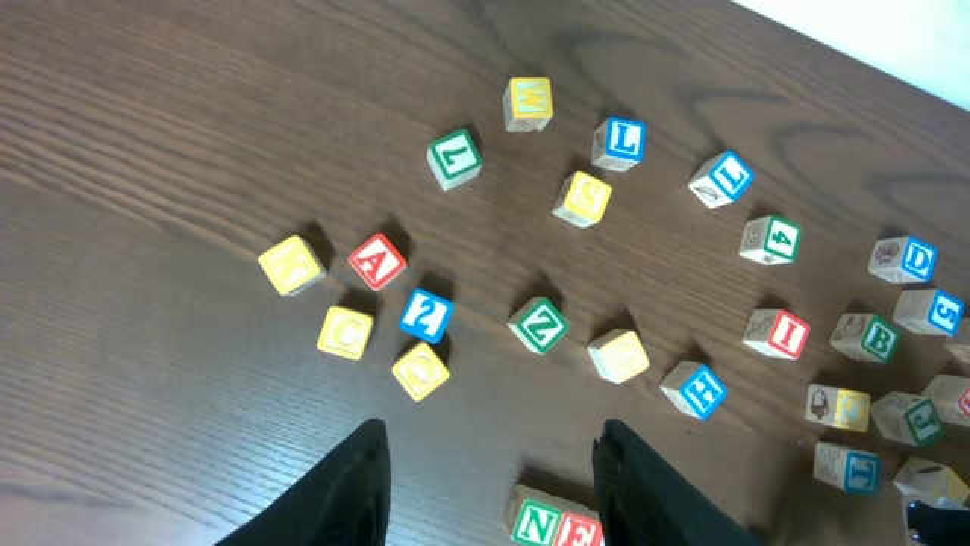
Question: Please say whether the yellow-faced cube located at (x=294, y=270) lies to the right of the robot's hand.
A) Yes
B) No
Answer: B

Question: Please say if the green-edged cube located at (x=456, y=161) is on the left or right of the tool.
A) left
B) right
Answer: A

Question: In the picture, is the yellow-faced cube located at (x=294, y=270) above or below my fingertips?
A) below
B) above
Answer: B

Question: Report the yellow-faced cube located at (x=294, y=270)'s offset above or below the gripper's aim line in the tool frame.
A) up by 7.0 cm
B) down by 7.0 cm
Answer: B

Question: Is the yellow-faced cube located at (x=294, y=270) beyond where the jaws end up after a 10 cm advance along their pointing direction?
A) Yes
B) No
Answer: A

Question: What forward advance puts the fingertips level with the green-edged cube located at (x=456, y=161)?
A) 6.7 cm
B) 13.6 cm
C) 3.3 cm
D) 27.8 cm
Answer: D

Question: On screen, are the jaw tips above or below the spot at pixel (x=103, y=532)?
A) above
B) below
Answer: A

